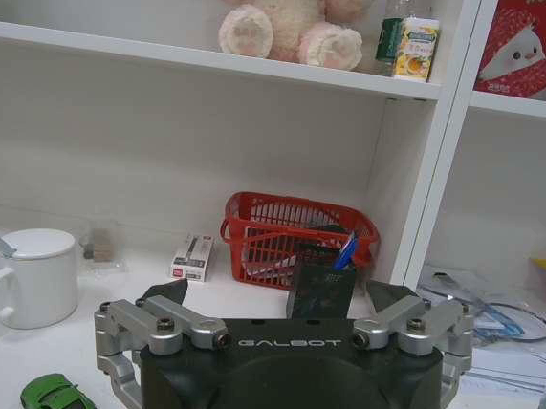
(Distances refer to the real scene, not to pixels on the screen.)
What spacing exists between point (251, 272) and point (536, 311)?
529mm

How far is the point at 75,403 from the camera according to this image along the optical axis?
32.1cm

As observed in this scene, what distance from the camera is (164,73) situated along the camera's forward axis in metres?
0.686

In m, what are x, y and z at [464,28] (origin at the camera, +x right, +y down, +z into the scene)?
(0.223, -0.206, 0.439)

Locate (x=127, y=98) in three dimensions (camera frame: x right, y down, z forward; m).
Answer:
(-0.278, -0.202, 0.701)

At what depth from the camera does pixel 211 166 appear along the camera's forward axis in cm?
73.5

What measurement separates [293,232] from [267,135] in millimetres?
234

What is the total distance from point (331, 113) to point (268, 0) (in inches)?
9.33

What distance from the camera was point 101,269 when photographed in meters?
0.572

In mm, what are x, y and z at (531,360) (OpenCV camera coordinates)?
(351, 213, 520)

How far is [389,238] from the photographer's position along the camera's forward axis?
0.564m

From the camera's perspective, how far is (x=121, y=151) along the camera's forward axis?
731 mm

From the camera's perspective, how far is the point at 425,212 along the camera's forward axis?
50.2cm

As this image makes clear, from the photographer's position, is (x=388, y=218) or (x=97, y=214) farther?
(x=97, y=214)

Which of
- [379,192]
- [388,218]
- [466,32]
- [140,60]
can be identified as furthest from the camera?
[379,192]

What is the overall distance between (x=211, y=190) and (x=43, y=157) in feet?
1.152

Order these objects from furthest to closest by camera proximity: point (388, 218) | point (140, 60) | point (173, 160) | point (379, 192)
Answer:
point (173, 160)
point (379, 192)
point (388, 218)
point (140, 60)

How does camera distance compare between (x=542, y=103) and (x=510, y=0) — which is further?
(x=510, y=0)

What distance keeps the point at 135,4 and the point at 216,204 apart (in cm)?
39.6

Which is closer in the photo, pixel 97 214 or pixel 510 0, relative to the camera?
pixel 510 0

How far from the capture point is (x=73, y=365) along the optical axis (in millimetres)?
392

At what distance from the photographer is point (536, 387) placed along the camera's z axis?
0.477 m

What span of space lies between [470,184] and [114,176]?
2.312 ft
